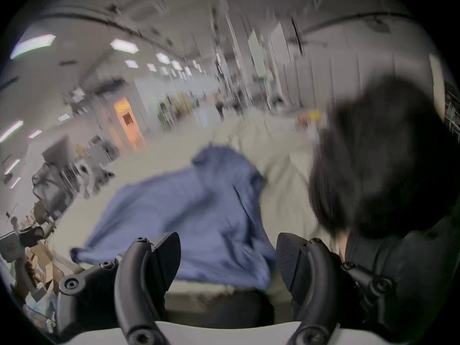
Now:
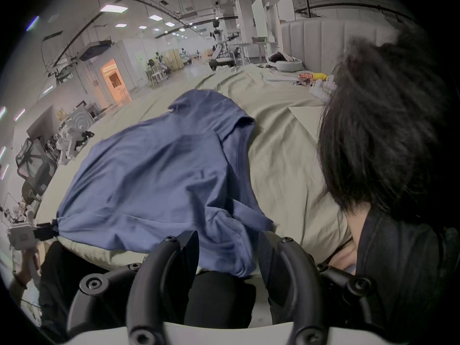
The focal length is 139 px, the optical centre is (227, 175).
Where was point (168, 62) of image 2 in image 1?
[177, 105]
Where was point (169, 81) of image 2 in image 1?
[180, 123]
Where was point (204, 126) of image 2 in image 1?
[223, 181]
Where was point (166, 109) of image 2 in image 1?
[187, 163]
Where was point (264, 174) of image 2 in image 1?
[273, 219]
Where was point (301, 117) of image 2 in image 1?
[300, 166]
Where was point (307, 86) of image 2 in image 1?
[305, 130]
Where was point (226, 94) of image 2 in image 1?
[237, 148]
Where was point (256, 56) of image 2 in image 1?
[258, 93]
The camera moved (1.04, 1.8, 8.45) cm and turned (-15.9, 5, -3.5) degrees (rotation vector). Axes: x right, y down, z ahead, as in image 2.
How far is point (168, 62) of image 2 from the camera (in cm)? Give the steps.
Same point in image 1: (177, 105)
Lens distortion: too large to triangulate
Depth ≈ 477.0 cm
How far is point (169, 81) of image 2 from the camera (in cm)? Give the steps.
Same point in image 1: (180, 123)
Lens distortion: too large to triangulate
Depth ≈ 386.3 cm
